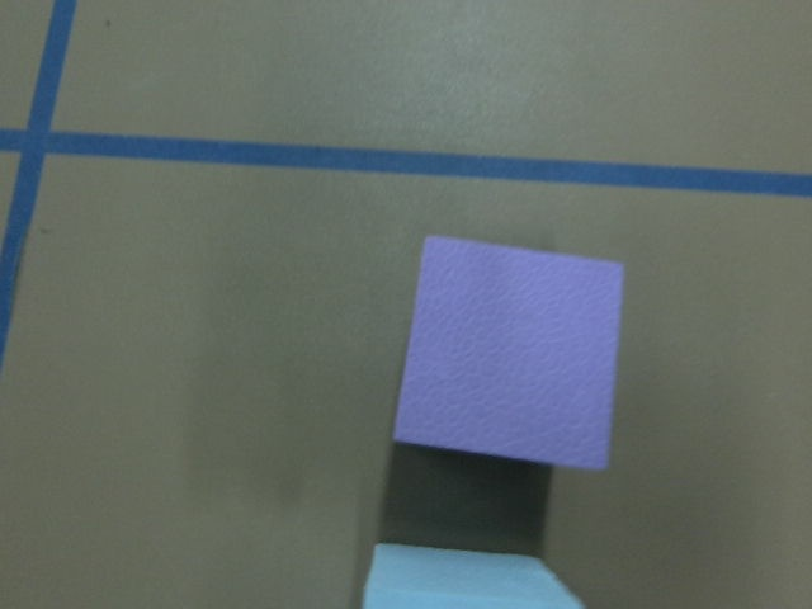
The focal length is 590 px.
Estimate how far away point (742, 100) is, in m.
0.26
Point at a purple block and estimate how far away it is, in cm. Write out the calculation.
Pixel: (509, 377)
Opposite edges: (499, 455), (528, 251)
Span in pixels = sqrt((528 - 499)**2 + (455 - 251)**2) = 206 px
Physical span ~ 6.1 cm
Depth = focal length * physical span / span in pixels = 590 * 6.1 / 206 = 17.5 cm
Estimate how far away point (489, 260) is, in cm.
17.9
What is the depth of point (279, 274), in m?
0.24
